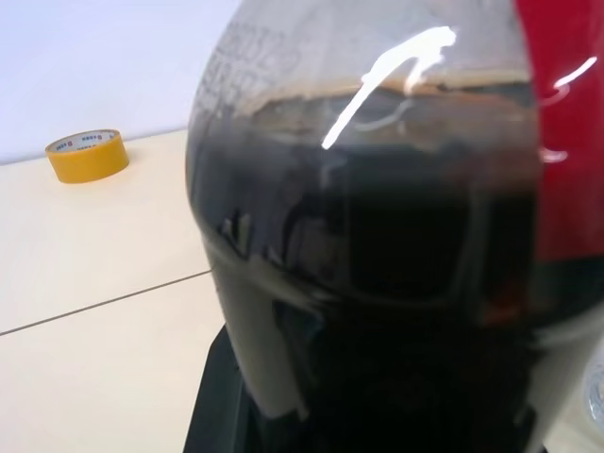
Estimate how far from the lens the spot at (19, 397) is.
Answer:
About 21.2 centimetres.
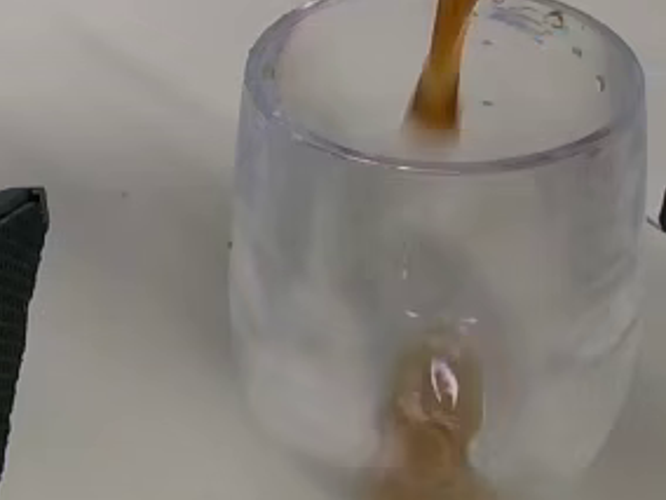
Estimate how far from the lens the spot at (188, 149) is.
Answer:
About 39.3 centimetres.
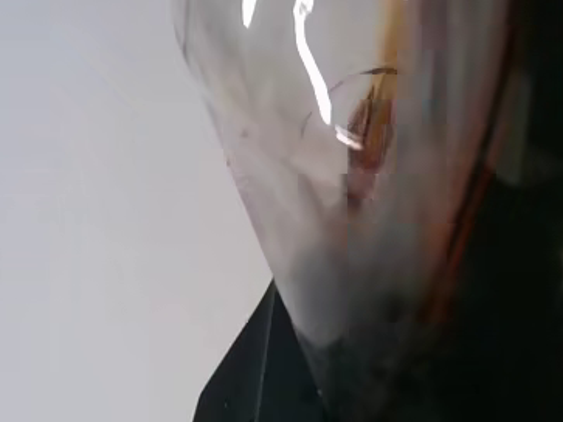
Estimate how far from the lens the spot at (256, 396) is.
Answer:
About 6.7 centimetres.
